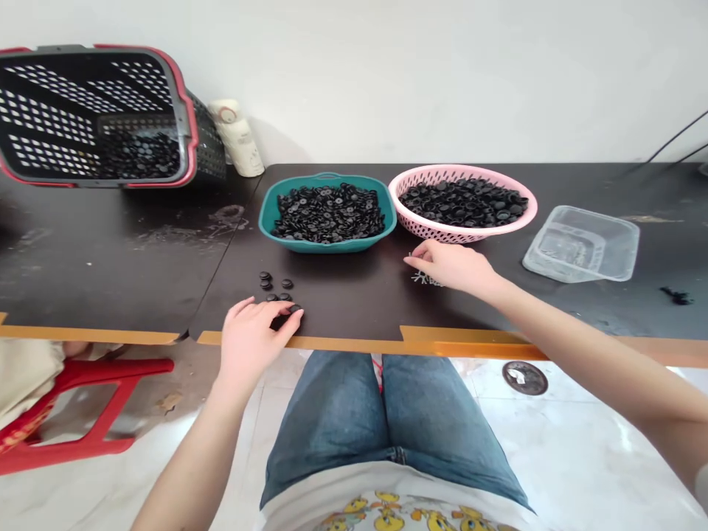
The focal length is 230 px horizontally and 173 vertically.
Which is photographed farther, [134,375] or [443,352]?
[134,375]

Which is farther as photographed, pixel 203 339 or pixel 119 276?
pixel 119 276

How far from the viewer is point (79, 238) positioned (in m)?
0.423

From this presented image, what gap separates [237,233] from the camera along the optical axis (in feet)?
1.435

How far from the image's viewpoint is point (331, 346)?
31.8 centimetres

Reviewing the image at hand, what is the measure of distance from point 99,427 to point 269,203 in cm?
111.2

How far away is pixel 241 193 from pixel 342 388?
1.924ft

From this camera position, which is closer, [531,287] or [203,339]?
[203,339]

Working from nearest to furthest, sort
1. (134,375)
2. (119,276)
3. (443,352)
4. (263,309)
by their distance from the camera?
(263,309)
(443,352)
(119,276)
(134,375)

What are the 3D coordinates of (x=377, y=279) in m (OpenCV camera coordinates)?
(0.037, 0.031, 0.395)

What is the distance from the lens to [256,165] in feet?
1.760

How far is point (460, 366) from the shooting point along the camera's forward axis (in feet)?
2.969

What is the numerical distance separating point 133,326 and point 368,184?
49.5cm

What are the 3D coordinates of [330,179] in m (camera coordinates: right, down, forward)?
(-0.047, -0.218, 0.442)

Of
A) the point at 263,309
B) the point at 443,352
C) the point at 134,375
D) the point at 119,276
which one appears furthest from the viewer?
the point at 134,375

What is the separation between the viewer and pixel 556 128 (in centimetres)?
61.1

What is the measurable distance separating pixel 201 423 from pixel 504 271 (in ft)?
1.670

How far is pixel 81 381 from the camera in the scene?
53.5 cm

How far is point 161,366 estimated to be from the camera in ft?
2.967

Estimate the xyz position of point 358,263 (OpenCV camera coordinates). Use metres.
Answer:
(0.006, -0.005, 0.424)

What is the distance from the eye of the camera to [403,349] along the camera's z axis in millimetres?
322

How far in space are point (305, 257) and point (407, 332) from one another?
0.773 feet

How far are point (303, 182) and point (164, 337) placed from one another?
40.7 cm
